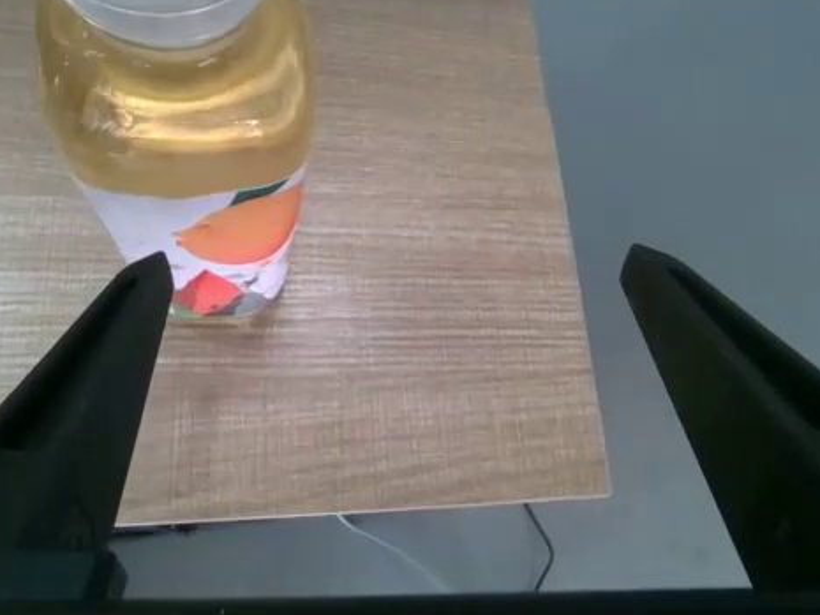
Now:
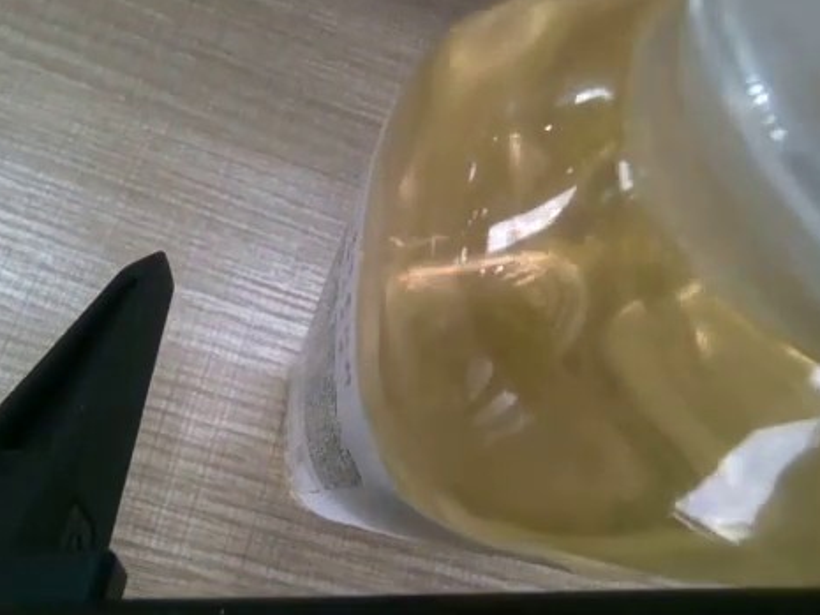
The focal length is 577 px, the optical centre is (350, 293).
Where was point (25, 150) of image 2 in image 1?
out of view
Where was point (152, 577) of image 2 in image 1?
hidden
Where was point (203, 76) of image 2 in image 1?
[7, 43]
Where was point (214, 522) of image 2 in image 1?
hidden
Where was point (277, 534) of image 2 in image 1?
hidden
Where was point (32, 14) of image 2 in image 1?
out of view
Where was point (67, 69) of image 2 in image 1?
out of view
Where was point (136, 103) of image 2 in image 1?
out of view
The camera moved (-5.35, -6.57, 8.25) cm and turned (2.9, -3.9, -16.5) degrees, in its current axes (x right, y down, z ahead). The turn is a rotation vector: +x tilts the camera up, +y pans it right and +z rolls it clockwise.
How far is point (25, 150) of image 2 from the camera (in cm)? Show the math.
Same point in image 1: out of view, so can't triangulate
Depth by eye ≈ 18.0 cm
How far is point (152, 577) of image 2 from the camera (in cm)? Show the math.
Same point in image 1: hidden, so can't triangulate
Depth by eye ≈ 15.9 cm
